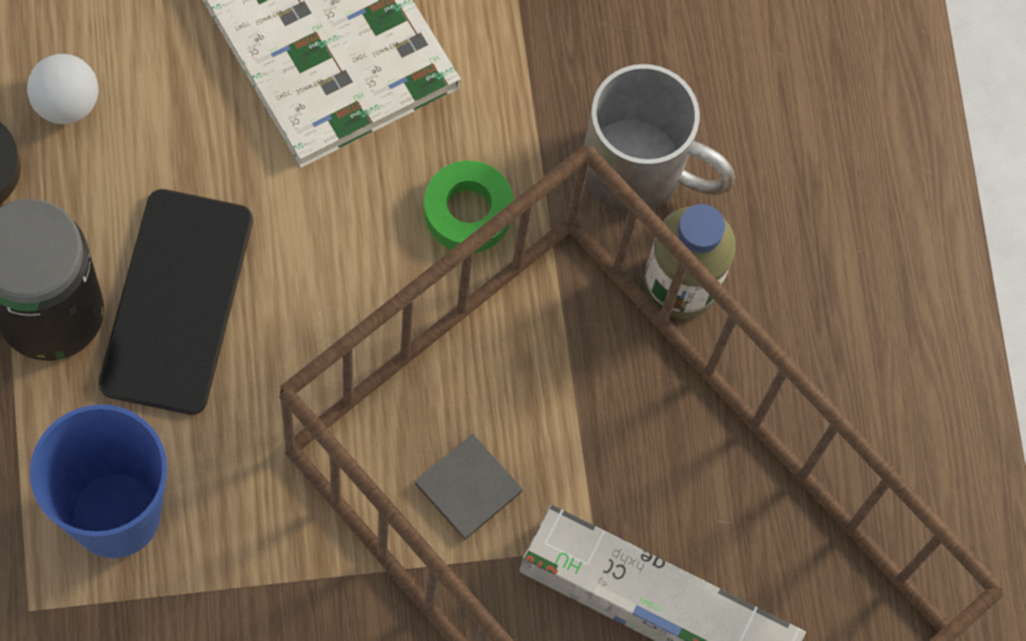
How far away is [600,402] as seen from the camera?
1.700 metres

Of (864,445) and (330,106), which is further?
(330,106)

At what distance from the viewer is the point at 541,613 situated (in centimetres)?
165.0

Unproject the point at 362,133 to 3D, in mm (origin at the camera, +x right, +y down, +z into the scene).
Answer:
(-107, -134, 1753)

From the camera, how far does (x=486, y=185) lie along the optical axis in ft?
5.664

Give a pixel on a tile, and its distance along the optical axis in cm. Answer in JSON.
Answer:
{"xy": [468, 486], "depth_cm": 166.6}

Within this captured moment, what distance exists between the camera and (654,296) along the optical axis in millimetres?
1711

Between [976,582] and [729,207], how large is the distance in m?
0.315

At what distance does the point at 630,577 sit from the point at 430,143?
0.353 meters

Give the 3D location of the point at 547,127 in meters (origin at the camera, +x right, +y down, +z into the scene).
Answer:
(0.024, -0.139, 1.765)

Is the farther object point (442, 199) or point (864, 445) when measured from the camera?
point (442, 199)

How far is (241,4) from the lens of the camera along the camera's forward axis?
1763 millimetres

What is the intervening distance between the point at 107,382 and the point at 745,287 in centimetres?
45.0

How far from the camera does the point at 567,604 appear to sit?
65.08 inches

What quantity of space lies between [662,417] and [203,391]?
316 mm

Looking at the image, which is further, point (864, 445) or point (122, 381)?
point (122, 381)

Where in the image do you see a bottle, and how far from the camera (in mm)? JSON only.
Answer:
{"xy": [704, 245], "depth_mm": 1622}

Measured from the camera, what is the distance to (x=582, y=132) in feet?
5.792

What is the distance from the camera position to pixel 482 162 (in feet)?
5.750
